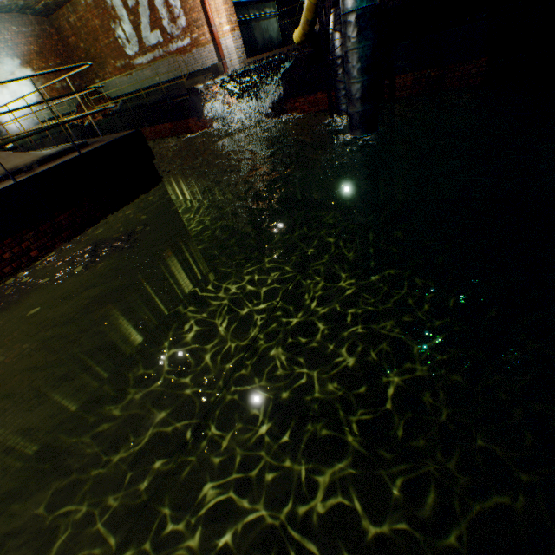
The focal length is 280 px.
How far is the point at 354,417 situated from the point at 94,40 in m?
19.5

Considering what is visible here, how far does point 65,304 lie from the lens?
567cm

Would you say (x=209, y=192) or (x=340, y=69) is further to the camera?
(x=209, y=192)

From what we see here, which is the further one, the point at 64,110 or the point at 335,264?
the point at 64,110

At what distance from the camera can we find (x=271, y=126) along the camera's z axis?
10.1 m

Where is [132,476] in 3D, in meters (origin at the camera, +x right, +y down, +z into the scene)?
(-2.90, 3.97, 5.54)

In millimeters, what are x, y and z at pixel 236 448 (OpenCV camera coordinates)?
(-852, 3542, 5738)

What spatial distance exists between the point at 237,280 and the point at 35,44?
16428 mm

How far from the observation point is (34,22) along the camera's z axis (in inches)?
534

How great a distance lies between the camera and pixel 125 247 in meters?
6.57

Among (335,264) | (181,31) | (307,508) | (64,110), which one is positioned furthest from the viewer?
(64,110)

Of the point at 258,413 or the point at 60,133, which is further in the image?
the point at 60,133

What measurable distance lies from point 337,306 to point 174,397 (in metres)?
4.86

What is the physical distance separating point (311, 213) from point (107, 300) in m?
7.59

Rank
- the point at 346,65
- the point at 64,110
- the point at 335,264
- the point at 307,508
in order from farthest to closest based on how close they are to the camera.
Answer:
the point at 64,110 > the point at 335,264 > the point at 346,65 > the point at 307,508

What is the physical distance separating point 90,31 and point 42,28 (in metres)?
2.87

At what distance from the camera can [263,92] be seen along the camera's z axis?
31.7 feet

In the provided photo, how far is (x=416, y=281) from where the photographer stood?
782 cm

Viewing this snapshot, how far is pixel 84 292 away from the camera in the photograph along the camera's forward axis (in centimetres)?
595

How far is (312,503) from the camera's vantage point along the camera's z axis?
15.7 ft

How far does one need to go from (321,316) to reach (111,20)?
1601 centimetres

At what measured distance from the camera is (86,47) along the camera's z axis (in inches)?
553

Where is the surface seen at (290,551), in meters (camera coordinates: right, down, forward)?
(0.21, 4.36, 4.41)
